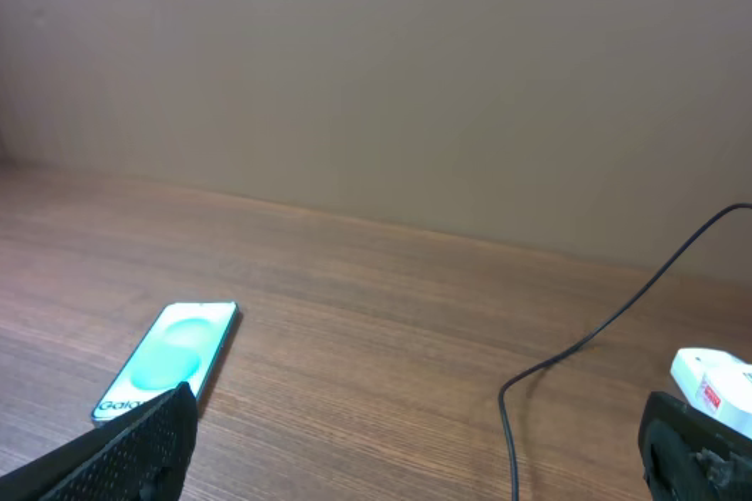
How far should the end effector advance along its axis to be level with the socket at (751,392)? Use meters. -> around 0.164 meters
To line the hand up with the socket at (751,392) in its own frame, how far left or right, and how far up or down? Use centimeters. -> 21.9 centimeters to the right / 14.4 centimeters down
